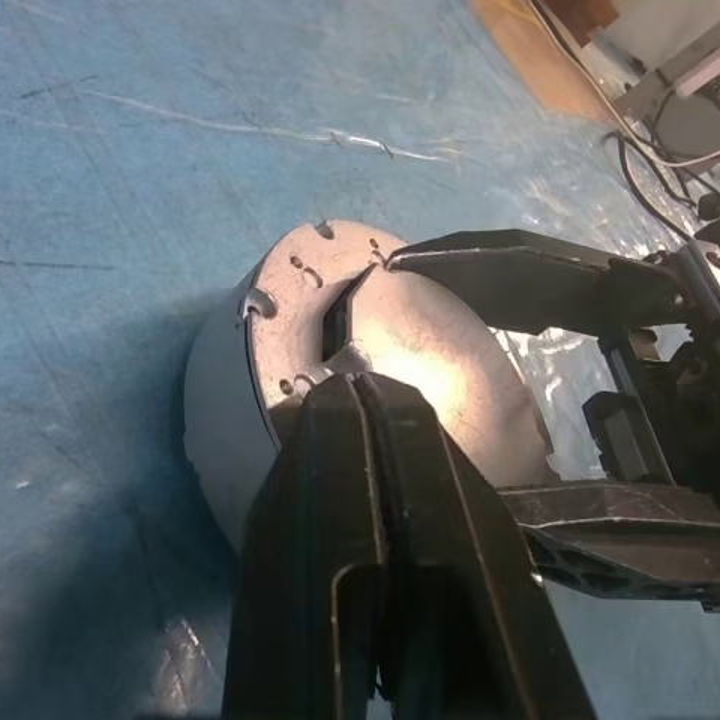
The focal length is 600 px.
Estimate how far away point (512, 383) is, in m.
0.131
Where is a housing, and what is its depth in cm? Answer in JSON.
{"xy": [398, 353], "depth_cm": 12.0}
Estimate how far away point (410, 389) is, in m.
0.095
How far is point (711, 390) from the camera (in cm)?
13.4
